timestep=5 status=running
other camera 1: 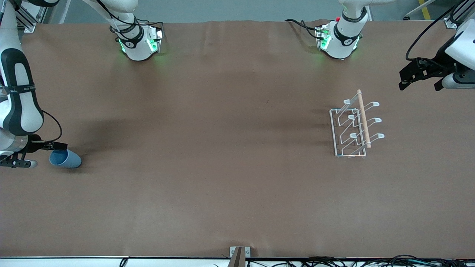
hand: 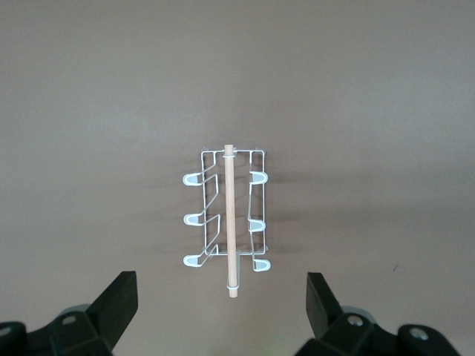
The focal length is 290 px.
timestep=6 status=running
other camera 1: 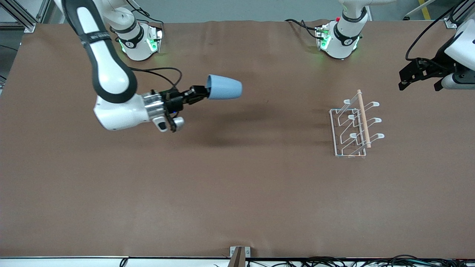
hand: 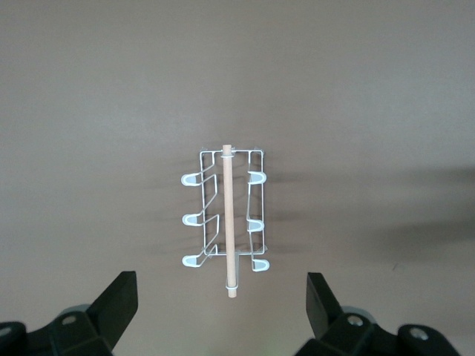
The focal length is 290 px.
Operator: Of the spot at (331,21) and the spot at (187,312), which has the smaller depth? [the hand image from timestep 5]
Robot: the spot at (331,21)
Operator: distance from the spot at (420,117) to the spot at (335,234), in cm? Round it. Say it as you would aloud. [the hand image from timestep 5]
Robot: thirty centimetres
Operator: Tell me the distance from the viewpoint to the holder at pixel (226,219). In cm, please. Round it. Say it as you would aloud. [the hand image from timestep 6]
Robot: forty-five centimetres
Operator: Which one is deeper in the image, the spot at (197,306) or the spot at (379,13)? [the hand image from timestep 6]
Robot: the spot at (197,306)
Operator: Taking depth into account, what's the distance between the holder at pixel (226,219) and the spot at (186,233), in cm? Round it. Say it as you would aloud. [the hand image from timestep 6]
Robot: twenty-two centimetres
